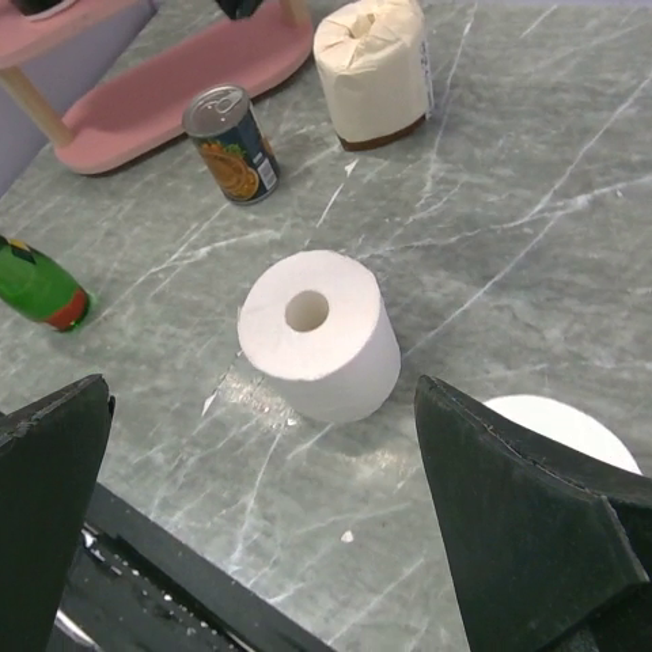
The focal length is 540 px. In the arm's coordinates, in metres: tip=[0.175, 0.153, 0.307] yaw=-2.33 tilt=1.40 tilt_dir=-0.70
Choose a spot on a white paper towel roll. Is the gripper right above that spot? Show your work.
White paper towel roll: at (315, 329)
Spot straight below the gripper: (408, 537)
Offset right in the image ≈ -0.044 m
Offset up in the image ≈ 0.141 m
Image right, in the arm's axes = (cos(yaw), sin(yaw)) = (cos(-2.33), sin(-2.33)) = (-0.688, -0.725)
Image up, in the arm's axes = (-sin(yaw), cos(yaw)) = (0.725, -0.688)
Move = offset right · image right + offset up · image up = -0.044 · (-0.688, -0.725) + 0.141 · (0.725, -0.688) = (0.132, -0.065) m
Target = tip + move = (0.175, 0.153) + (0.132, -0.065) = (0.307, 0.088) m
Length of the move = √(0.132² + (-0.065)²) = 0.147 m
Lined up (within 0.02 m)? 0.147 ≥ 0.02, so no
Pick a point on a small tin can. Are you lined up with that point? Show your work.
Small tin can: at (219, 121)
Spot straight below the gripper: (408, 537)
Offset right in the image ≈ -0.131 m
Offset up in the image ≈ 0.381 m
Image right, in the arm's axes = (cos(yaw), sin(yaw)) = (cos(-2.33), sin(-2.33)) = (-0.688, -0.725)
Image up, in the arm's axes = (-sin(yaw), cos(yaw)) = (0.725, -0.688)
Move = offset right · image right + offset up · image up = -0.131 · (-0.688, -0.725) + 0.381 · (0.725, -0.688) = (0.366, -0.167) m
Target = tip + move = (0.175, 0.153) + (0.366, -0.167) = (0.541, -0.014) m
Length of the move = √(0.366² + (-0.167)²) = 0.402 m
Lined up (within 0.02 m)? 0.402 ≥ 0.02, so no
